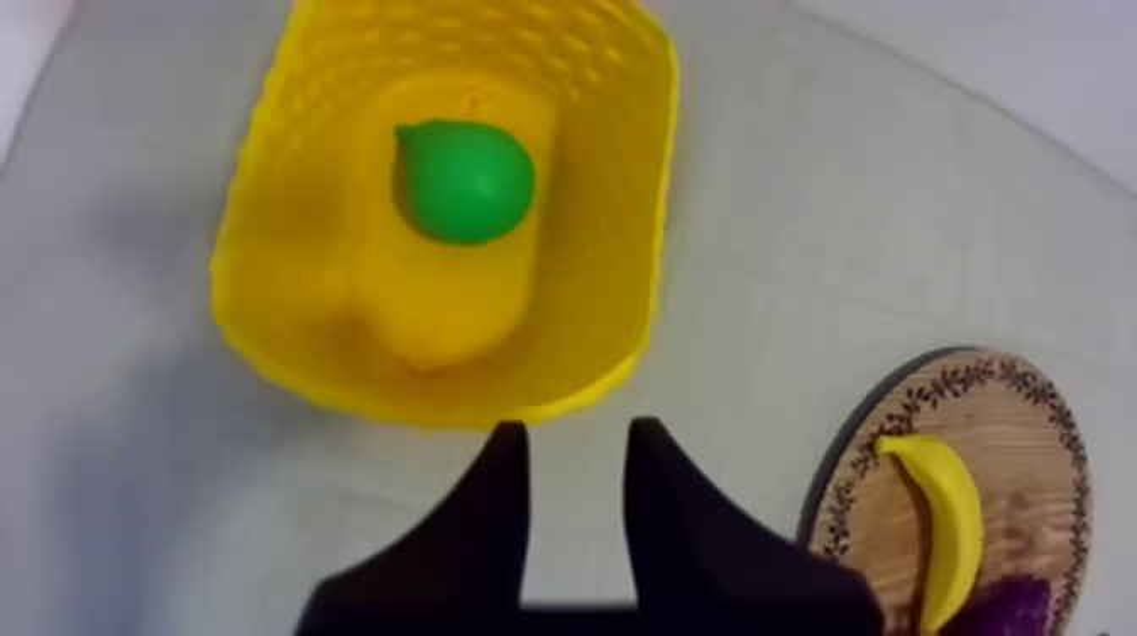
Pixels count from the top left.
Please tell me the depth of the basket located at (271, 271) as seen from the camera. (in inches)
Approximately 11.4 inches.
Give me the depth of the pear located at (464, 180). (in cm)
The pear located at (464, 180) sits about 34.6 centimeters away.
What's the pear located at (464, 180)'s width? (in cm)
It measures about 7.3 centimeters.
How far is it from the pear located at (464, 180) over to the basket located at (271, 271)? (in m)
My estimate is 0.115 meters.
